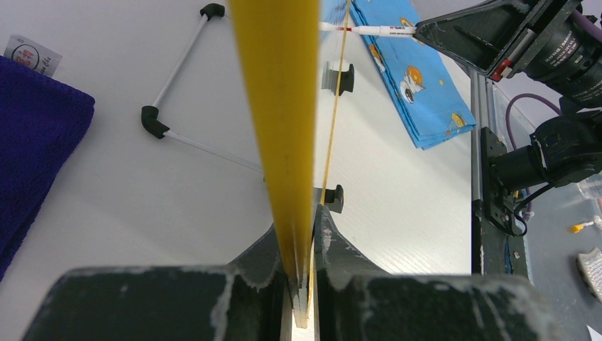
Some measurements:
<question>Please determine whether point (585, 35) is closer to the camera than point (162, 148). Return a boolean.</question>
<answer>False</answer>
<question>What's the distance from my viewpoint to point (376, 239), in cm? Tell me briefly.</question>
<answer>I'd say 31.0 centimeters.</answer>
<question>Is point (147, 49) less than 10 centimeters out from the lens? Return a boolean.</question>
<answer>False</answer>
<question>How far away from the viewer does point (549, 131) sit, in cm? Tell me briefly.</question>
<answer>Looks like 42.6 centimeters.</answer>
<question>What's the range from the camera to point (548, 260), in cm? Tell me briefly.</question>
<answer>Roughly 51.6 centimeters.</answer>
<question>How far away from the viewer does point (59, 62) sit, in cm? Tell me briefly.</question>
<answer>Roughly 20.1 centimeters.</answer>
